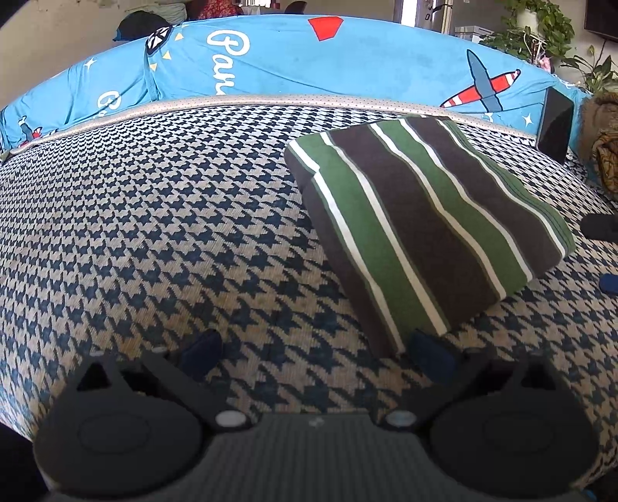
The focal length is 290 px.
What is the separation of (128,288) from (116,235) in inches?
2.95

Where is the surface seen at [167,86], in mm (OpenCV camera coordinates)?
(-289, -350, 425)

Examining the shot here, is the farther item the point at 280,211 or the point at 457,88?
the point at 457,88

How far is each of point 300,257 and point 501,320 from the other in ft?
0.468

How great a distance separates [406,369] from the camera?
0.139 m

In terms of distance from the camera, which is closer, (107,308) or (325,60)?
(107,308)

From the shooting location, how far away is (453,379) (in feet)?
0.242

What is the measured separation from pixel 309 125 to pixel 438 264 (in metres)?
0.276

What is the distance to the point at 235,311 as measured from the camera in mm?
164

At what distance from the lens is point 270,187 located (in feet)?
0.850

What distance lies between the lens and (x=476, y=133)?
0.391 meters

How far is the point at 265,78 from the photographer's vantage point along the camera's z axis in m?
0.426

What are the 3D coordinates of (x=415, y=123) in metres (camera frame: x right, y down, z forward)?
(0.097, -0.139, 0.243)

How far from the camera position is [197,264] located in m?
0.189

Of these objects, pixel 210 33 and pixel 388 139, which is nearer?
pixel 388 139

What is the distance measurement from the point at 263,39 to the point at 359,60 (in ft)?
0.576

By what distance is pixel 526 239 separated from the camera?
6.63 inches

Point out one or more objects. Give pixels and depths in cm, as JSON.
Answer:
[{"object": "black-and-beige houndstooth cushion", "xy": [154, 232], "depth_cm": 21.5}, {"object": "blue aeroplane-print backrest cover", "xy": [348, 65], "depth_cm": 40.9}]
